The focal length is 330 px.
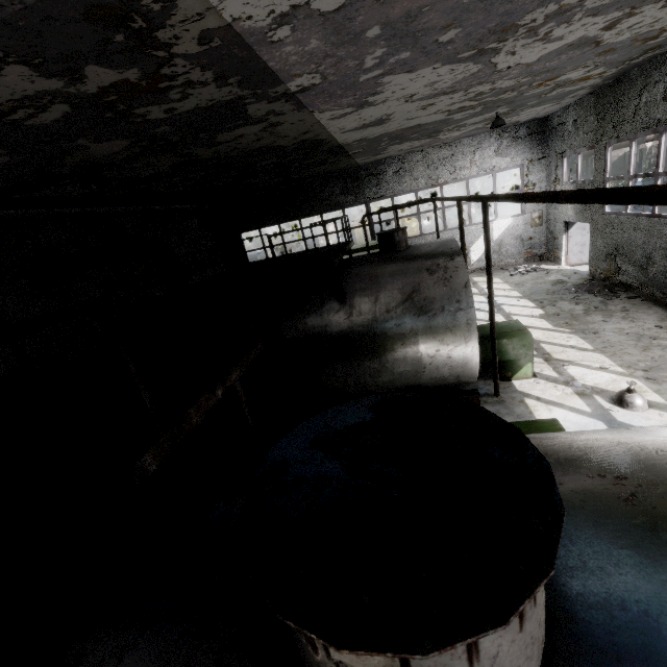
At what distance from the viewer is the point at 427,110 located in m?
9.29

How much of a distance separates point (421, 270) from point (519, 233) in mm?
14155

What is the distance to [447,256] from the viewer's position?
7082mm

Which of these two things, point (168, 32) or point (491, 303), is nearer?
point (168, 32)

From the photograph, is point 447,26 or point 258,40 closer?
point 258,40

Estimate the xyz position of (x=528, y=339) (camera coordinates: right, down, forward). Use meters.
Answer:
(4.71, 0.14, 8.03)

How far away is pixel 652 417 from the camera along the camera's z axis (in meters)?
6.30

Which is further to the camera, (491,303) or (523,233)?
(523,233)

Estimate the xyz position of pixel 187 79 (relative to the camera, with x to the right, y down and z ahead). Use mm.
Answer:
(-1948, -3377, 4438)

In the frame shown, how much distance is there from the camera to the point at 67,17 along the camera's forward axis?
9.46ft

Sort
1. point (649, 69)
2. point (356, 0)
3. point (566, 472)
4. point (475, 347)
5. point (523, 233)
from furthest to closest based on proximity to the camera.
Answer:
point (523, 233), point (649, 69), point (475, 347), point (356, 0), point (566, 472)

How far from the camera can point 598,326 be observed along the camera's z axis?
32.9 feet

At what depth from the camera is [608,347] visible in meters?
8.86

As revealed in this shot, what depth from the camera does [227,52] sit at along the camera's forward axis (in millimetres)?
4020

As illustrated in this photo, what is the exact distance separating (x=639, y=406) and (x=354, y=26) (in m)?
8.08

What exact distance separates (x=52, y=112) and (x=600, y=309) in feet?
47.4

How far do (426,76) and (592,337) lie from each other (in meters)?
8.15

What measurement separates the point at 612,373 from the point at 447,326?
446 cm

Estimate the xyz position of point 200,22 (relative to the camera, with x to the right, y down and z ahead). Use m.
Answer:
(-1.34, -3.14, 3.36)

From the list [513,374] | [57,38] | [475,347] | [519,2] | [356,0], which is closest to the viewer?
[57,38]

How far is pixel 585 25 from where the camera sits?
581 centimetres

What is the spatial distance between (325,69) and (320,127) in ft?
11.4

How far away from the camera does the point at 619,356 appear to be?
8.35 meters
